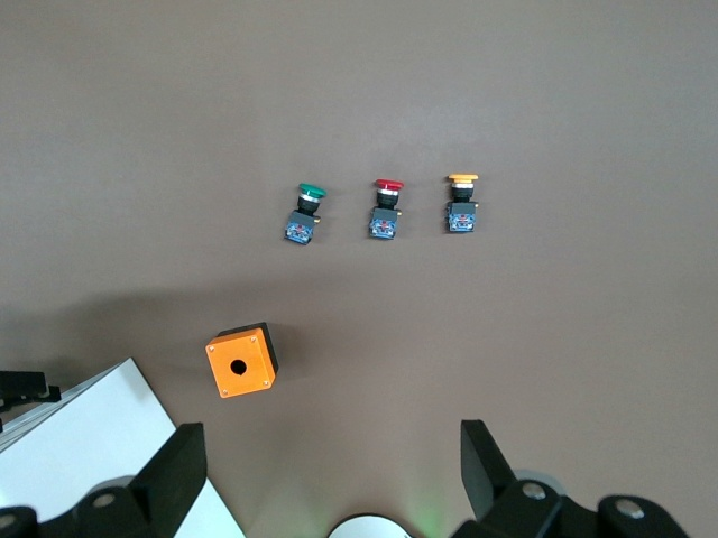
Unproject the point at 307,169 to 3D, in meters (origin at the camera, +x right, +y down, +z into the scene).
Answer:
(-0.074, -0.139, 0.599)

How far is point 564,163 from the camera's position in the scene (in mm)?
596

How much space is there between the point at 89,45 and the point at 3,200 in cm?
24.7

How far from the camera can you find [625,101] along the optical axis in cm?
58.2

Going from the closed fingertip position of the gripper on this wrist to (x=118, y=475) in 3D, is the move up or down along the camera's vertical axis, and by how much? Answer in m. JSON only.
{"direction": "down", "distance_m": 0.182}

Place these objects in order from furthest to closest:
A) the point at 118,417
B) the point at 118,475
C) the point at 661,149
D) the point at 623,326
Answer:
the point at 623,326 > the point at 661,149 > the point at 118,417 > the point at 118,475

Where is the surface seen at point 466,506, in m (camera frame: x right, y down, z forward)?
(0.167, 0.377, 0.690)

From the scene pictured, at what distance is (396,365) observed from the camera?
2.127 ft

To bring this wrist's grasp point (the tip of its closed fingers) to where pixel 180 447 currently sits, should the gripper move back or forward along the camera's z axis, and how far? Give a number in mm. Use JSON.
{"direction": "back", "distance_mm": 34}

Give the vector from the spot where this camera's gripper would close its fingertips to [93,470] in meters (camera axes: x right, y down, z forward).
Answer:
(-0.288, 0.163, 0.316)

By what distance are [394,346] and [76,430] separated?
40.7cm

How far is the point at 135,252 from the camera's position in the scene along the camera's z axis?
2.030ft

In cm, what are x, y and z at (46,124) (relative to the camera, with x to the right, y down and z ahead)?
(-43.1, -20.0, 58.8)

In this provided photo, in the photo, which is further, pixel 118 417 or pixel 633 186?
pixel 633 186

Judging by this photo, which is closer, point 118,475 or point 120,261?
point 118,475

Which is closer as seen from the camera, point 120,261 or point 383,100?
point 383,100

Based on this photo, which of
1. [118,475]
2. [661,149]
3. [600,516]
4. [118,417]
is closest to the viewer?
[600,516]

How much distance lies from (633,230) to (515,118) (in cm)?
23.4

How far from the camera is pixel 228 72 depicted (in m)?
0.576

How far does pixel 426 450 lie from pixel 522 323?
24.5 centimetres

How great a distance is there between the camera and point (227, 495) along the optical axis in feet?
2.251

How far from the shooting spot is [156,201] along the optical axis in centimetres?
60.6

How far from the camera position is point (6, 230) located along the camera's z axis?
61.2 centimetres

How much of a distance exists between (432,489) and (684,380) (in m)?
0.420

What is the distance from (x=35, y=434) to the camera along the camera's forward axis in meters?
0.435

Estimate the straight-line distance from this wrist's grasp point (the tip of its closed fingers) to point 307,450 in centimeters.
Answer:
55.9

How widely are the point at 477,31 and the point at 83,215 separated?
0.596 m
